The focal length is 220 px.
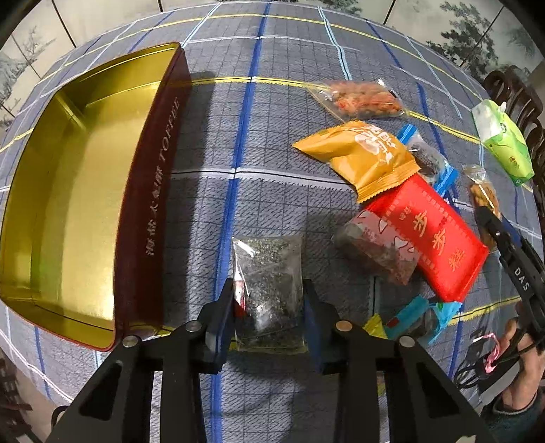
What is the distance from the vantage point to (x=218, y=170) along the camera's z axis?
5.75 inches

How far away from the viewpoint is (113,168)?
0.143m

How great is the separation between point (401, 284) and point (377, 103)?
155mm

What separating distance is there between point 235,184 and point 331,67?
185 millimetres

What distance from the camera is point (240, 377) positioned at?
0.108 m

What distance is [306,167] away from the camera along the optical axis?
0.495 feet

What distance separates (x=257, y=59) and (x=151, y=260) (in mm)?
222

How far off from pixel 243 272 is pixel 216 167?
0.079m

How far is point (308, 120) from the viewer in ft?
0.541

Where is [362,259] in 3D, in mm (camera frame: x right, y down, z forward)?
(52, 21, 116)

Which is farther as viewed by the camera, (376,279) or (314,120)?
(314,120)

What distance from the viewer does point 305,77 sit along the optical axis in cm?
18.4

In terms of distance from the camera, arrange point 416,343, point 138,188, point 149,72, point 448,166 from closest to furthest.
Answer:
point 416,343
point 138,188
point 448,166
point 149,72

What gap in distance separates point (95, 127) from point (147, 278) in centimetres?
18.5

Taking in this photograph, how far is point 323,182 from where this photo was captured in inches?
5.89

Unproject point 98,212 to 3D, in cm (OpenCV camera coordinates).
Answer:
(-14.0, -0.9, 13.2)

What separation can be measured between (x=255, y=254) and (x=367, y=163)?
83 mm

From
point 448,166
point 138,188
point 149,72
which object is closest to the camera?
point 138,188

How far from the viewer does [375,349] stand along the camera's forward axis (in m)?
0.063

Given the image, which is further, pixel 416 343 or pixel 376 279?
pixel 376 279

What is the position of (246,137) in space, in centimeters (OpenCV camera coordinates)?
(-1.9, -6.4, 15.5)

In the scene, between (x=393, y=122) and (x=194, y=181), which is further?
(x=393, y=122)

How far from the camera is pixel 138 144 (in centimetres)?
9.3
